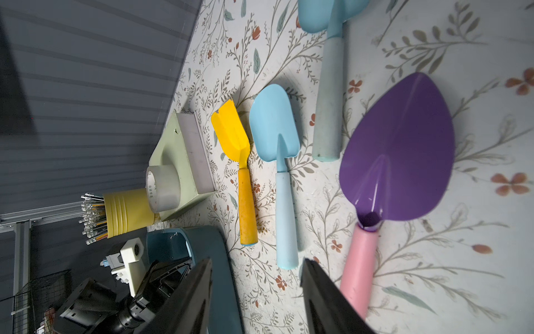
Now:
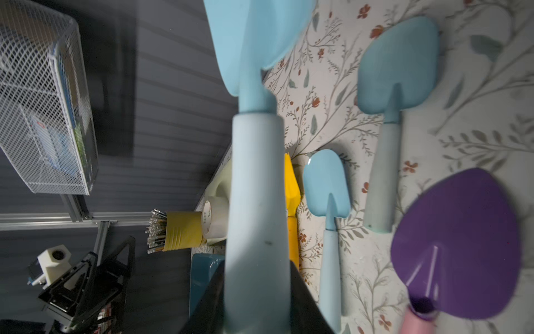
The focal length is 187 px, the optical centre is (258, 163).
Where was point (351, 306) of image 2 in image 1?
[307, 239]
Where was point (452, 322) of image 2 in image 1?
[392, 228]
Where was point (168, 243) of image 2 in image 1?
[112, 228]
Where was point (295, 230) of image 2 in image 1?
[248, 182]
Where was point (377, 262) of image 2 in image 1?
[327, 193]
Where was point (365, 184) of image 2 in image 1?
[313, 115]
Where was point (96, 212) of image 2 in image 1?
[6, 213]
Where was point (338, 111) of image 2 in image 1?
[280, 39]
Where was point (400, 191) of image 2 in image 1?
[346, 115]
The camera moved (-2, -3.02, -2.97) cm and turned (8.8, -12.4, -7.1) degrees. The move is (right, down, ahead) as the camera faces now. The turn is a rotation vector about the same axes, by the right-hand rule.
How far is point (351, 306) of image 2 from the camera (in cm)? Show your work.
In image 1: (307, 239)
Lens distortion: small, but non-square pixels can throw off triangulation
Depth ≈ 21.9 cm
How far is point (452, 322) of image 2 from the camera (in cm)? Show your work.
In image 1: (392, 228)
Lens distortion: small, but non-square pixels can throw off triangulation
Depth ≈ 14.9 cm
